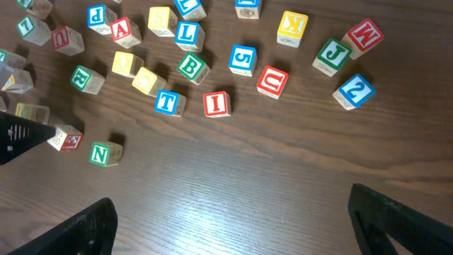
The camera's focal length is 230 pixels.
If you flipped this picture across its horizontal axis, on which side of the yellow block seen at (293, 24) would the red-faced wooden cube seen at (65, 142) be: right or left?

Left

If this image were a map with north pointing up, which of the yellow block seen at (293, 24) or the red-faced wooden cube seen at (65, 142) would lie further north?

The yellow block

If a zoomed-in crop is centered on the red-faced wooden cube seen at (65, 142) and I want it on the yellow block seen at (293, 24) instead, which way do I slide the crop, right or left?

Right

